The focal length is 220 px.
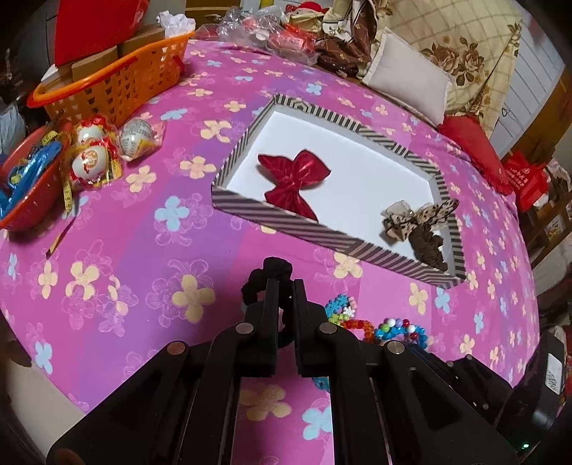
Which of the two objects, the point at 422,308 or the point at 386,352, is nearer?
the point at 386,352

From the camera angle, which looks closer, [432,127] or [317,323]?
[317,323]

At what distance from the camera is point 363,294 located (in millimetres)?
212

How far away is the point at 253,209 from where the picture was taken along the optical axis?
0.202m

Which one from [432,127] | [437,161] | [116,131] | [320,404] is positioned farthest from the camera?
[432,127]

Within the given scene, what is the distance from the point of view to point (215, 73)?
0.382 meters

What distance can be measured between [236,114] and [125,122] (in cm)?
19.0

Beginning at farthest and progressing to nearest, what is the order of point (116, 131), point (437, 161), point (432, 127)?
point (432, 127)
point (437, 161)
point (116, 131)

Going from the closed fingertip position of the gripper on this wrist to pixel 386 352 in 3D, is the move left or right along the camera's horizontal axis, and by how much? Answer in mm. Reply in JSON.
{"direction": "right", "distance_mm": 36}

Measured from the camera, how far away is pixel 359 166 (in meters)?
0.309

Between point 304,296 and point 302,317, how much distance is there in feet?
0.053

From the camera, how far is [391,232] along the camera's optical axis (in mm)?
239

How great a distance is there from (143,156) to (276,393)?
1.002 ft

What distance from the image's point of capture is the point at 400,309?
21.3 centimetres

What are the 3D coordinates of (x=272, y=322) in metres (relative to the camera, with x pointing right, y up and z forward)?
(-0.004, -0.035, 0.083)

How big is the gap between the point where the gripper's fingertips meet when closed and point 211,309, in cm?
7.9

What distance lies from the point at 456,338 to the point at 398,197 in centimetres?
22.9

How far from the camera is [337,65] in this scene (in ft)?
2.100

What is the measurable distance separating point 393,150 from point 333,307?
0.960 ft

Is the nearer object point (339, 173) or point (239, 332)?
point (239, 332)

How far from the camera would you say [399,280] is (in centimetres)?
23.1

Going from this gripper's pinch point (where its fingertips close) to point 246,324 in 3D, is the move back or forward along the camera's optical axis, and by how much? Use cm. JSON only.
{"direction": "back", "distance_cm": 5.0}

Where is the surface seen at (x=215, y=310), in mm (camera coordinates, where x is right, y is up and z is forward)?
(-57, -65, 173)

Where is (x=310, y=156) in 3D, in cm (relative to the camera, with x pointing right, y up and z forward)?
(3.3, 9.3, 25.1)

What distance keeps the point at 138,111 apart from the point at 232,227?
11.55 inches

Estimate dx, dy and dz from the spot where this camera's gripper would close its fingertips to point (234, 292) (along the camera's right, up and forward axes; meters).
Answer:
(-0.042, -0.016, 0.054)

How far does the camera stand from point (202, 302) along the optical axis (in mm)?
174
